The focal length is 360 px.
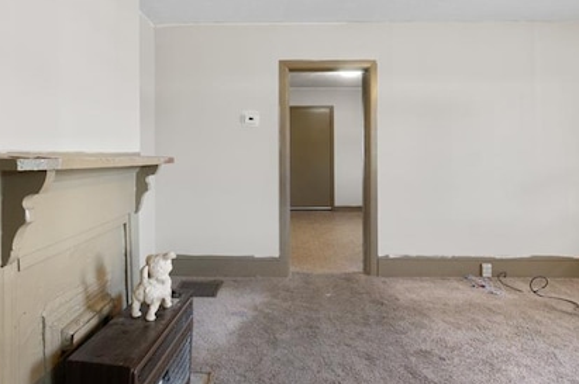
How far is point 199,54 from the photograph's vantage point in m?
3.17

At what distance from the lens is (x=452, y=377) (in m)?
1.90

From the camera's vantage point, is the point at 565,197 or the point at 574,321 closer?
the point at 574,321

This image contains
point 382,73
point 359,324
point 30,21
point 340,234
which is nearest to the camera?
point 30,21

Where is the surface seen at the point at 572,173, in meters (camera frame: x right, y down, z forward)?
(2.50, -0.18, 3.39)

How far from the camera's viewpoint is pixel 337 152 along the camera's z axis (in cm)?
711

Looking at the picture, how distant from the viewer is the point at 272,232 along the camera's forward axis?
333cm

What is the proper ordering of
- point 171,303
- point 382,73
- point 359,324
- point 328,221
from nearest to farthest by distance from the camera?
point 171,303 < point 359,324 < point 382,73 < point 328,221

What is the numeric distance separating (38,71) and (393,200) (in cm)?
293

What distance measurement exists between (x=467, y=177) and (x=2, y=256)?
340 centimetres

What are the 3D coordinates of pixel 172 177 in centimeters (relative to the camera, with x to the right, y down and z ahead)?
(-108, -14, 327)

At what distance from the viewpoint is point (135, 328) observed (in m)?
1.31

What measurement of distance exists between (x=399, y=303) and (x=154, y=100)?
265 centimetres

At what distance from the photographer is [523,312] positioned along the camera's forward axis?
2.67 m

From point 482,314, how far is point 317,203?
466 cm

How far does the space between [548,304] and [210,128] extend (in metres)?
2.97

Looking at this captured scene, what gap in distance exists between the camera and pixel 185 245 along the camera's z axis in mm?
3312

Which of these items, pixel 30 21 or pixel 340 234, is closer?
pixel 30 21

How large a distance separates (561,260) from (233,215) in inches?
115

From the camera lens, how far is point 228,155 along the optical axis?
3280mm

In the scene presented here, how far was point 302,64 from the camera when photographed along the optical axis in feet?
10.6

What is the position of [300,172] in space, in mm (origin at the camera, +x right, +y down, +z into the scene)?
(192, -415, 7063)

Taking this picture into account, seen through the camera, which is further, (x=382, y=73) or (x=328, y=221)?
(x=328, y=221)
